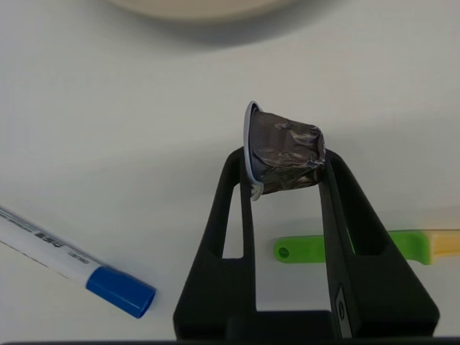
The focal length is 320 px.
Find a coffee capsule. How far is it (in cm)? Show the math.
Location: (289, 148)
Endpoints: (244, 152), (324, 140)
Size in the image = sqrt((324 - 244)**2 + (152 - 140)**2) = 81 px
Actual size ~ 2.8 cm
Distance from the camera = focal length * actual size / size in the image = 320 * 2.8 / 81 = 11.1 cm
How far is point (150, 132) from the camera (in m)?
0.185
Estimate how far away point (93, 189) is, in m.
0.196
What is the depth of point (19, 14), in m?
0.189
